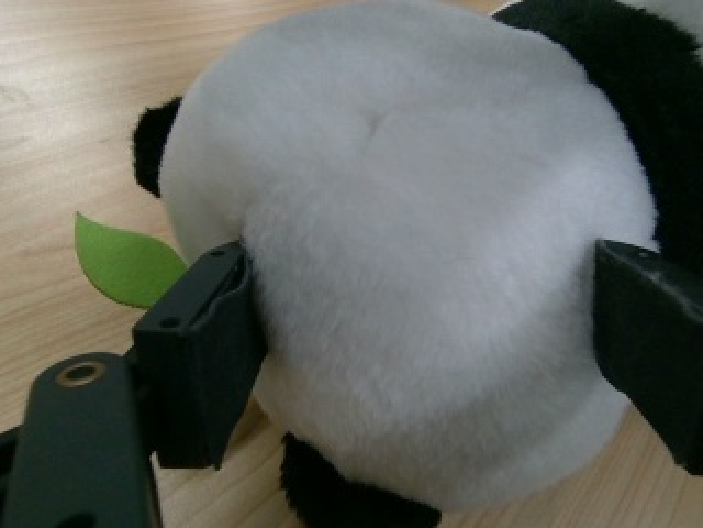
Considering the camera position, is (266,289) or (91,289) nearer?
(266,289)

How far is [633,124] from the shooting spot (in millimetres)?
108

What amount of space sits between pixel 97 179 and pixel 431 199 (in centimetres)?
16.4

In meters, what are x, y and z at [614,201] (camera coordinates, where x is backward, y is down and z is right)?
(-0.091, -0.012, 0.052)

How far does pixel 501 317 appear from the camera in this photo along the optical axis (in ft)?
0.255

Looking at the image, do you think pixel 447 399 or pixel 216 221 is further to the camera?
pixel 216 221

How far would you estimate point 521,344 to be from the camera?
0.080 metres

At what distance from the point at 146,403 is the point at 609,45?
0.409 ft

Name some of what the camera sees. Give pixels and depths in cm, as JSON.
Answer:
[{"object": "small green leaf", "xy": [126, 260], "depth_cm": 17.8}]

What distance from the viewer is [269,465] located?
145 millimetres

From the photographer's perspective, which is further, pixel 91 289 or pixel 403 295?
pixel 91 289

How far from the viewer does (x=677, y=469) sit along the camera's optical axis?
0.173 m

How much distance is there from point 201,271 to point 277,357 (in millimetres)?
22

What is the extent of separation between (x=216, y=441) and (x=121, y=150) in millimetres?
177

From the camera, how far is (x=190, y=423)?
0.069 meters

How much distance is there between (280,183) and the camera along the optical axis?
87 mm

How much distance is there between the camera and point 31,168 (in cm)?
19.5

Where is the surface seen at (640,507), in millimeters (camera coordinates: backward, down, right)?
(-161, 85, 102)
